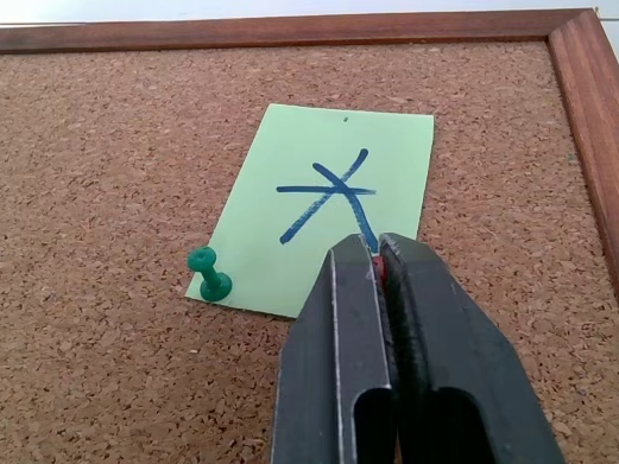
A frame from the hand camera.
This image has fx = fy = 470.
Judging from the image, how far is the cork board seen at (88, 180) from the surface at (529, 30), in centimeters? Approximately 16.2 centimeters
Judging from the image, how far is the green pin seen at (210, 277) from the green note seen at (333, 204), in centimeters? Approximately 4.0 centimeters
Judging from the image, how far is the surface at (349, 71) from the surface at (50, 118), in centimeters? Approximately 11.0 centimeters
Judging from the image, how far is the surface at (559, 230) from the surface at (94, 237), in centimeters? Approximately 12.5 centimeters
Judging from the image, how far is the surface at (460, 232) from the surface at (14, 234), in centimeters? Approximately 12.6 centimeters
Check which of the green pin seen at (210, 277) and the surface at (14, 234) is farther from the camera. The surface at (14, 234)
